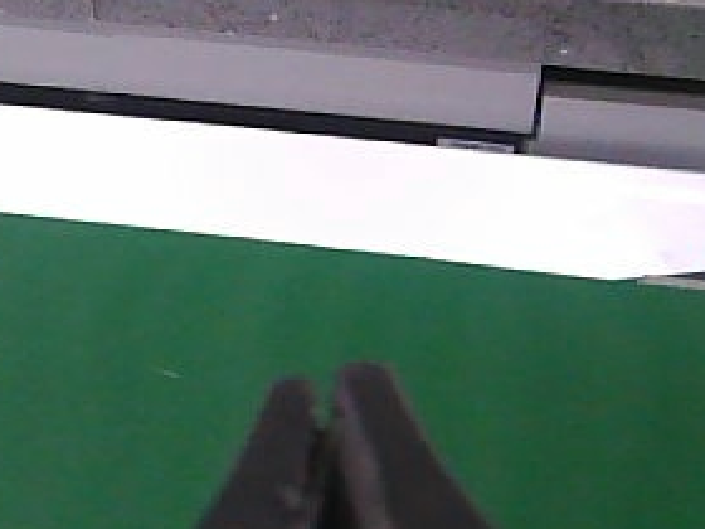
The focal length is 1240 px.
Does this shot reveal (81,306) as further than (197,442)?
Yes

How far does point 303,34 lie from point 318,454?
506mm

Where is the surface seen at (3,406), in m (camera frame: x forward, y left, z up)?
(0.385, 0.107, -0.043)

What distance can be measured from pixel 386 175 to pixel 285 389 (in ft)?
1.65

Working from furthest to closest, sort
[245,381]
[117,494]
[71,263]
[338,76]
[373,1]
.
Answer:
[338,76] > [373,1] > [71,263] > [245,381] > [117,494]

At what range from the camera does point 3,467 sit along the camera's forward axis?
0.37 meters

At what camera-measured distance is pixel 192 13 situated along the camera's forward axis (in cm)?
58.8

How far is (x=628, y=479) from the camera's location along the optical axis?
37.3cm

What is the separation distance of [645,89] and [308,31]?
16.6 cm

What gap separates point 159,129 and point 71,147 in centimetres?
4.6

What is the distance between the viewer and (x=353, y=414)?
0.10 metres

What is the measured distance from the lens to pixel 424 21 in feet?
1.89

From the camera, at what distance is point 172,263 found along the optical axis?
1.437 ft

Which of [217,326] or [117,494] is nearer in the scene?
[117,494]

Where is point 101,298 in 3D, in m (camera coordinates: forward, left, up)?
(0.424, 0.085, -0.011)

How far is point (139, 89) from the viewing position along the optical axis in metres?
0.64

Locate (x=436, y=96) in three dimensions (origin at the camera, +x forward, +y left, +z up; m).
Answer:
(0.615, -0.042, 0.083)

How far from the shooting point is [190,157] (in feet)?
2.01

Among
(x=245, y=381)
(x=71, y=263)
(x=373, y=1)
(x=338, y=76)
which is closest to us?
(x=245, y=381)

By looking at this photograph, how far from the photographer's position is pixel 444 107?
620mm

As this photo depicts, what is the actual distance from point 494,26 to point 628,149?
4.06 inches

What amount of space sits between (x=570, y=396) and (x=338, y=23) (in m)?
0.25

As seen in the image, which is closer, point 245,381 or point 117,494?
point 117,494
